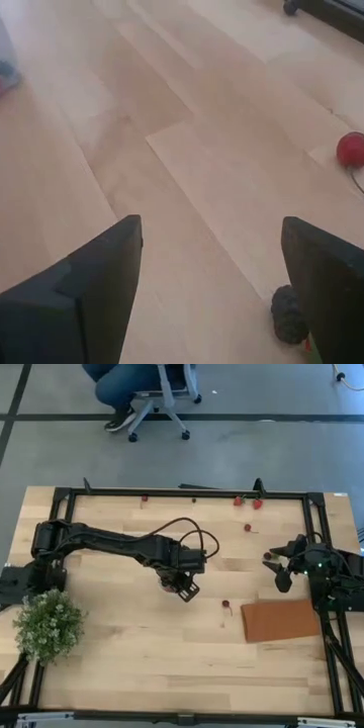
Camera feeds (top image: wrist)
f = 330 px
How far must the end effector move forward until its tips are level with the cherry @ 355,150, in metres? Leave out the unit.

0.112

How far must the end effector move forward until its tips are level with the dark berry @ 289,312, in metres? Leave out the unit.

0.026

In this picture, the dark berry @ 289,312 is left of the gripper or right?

right

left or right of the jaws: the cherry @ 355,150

right

